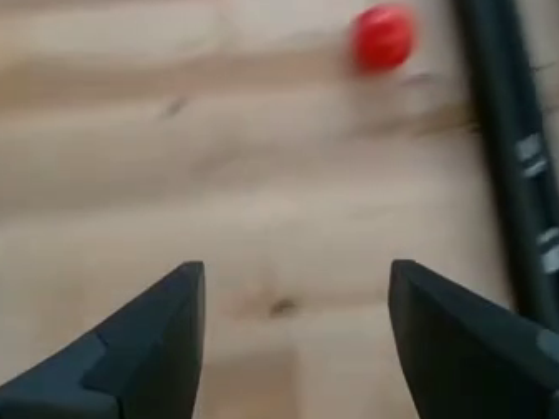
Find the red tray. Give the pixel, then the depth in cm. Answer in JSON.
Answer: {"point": null, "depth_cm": null}
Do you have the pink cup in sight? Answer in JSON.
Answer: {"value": false}
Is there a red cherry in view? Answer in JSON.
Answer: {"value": true}
